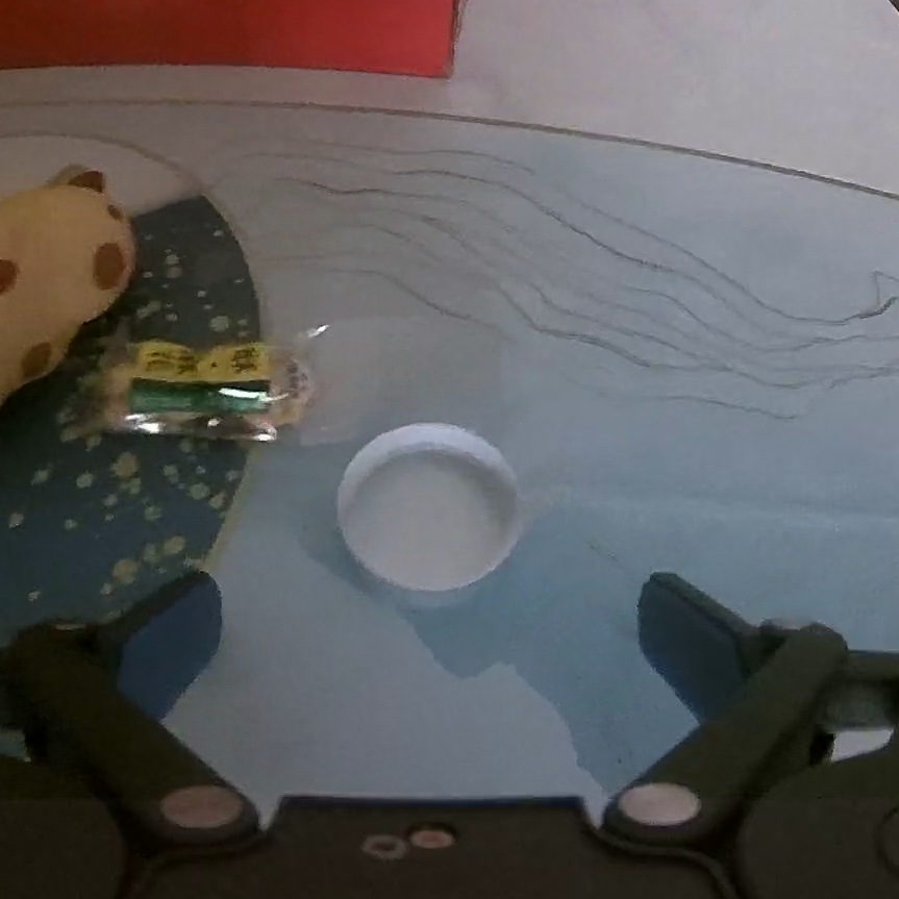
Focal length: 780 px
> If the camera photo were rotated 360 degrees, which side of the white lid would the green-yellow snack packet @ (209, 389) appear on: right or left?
left
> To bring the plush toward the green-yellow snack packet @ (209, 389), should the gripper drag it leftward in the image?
no
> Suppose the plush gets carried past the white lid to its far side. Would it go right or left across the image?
right
